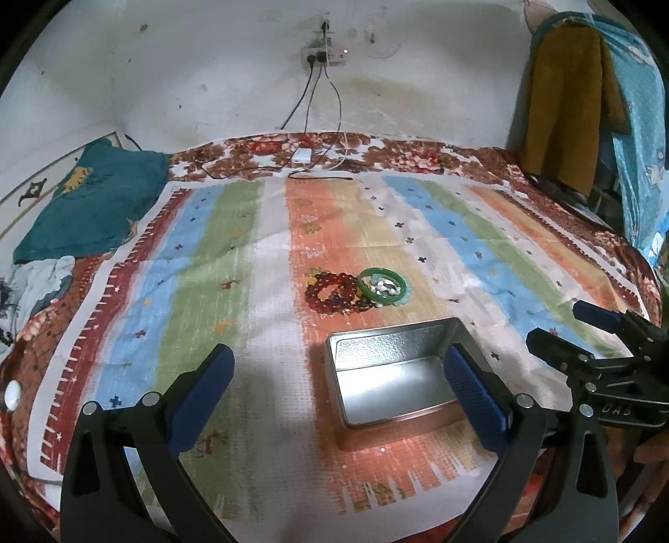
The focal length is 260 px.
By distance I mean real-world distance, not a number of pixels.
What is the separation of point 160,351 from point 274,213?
1.267 feet

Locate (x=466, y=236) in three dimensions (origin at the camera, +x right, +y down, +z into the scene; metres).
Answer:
(0.288, -0.090, 0.527)

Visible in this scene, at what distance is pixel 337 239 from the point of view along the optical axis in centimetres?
47.9

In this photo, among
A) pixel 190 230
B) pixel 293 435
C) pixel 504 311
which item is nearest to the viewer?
pixel 293 435

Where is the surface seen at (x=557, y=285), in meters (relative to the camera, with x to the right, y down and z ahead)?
(0.482, 0.019, 0.417)

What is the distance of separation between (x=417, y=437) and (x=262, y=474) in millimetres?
148

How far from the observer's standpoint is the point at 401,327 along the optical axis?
0.788 feet

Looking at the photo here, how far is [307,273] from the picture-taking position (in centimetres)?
39.7

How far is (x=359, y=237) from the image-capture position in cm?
49.2

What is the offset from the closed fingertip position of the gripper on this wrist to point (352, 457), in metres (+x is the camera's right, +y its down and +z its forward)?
(0.012, 0.129, 0.059)

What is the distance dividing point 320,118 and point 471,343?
3.493ft

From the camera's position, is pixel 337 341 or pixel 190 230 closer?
pixel 337 341

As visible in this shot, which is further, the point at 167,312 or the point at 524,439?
the point at 167,312

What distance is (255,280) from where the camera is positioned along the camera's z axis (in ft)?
1.239

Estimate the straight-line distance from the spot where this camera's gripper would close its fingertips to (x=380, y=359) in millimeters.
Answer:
146

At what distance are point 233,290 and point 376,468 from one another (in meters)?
0.299

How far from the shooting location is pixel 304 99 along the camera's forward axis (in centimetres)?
88.7

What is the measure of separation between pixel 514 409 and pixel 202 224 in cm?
59.5

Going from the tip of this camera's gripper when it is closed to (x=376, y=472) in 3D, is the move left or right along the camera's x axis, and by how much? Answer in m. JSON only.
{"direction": "right", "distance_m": 0.033}

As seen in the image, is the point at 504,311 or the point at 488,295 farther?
the point at 488,295

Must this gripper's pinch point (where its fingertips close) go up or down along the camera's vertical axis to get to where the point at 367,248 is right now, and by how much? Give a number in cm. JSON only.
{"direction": "up", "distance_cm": 8.5}

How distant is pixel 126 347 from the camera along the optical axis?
0.246 meters

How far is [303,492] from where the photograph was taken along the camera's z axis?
0.512ft

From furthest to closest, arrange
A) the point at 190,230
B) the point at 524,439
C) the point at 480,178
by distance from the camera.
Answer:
1. the point at 480,178
2. the point at 190,230
3. the point at 524,439

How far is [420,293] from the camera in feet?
1.240

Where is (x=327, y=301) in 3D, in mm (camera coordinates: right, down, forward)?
(-17, 35, 351)

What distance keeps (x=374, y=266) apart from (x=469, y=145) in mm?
1172
